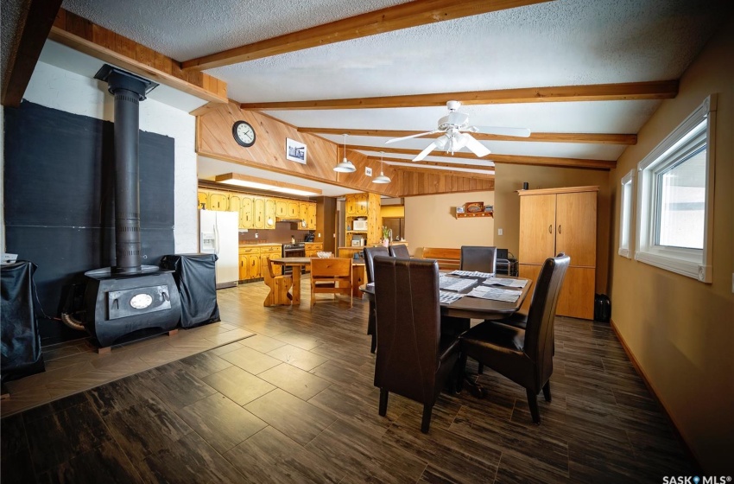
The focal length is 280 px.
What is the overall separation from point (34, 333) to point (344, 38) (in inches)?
133

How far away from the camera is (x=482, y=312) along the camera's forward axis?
175 cm

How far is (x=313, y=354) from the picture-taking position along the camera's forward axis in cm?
278

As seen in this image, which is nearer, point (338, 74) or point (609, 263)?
point (338, 74)

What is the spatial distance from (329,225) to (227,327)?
5927 millimetres

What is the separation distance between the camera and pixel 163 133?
11.4ft

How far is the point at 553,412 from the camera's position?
1.93 m

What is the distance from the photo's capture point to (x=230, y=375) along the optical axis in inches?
93.4

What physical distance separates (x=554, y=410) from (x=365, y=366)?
4.76 ft

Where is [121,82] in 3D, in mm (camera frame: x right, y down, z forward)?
(-2439, -1582, 2797)

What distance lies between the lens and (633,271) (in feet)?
9.73

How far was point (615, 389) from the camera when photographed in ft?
7.30

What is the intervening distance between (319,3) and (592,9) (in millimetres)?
1615

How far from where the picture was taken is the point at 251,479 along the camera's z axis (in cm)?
138

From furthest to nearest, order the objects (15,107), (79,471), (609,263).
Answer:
(609,263), (15,107), (79,471)

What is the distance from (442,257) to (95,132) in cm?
686

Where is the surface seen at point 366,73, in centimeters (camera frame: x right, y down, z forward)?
(0, -160, 267)

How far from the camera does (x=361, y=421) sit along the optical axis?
5.95 ft

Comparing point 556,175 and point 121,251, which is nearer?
point 121,251

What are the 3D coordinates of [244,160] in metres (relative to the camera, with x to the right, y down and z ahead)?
(-1.77, -1.18, 4.08)

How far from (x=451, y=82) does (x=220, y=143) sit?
3.07 m

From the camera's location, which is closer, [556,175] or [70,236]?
[70,236]

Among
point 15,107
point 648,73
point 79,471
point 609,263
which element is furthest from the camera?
point 609,263
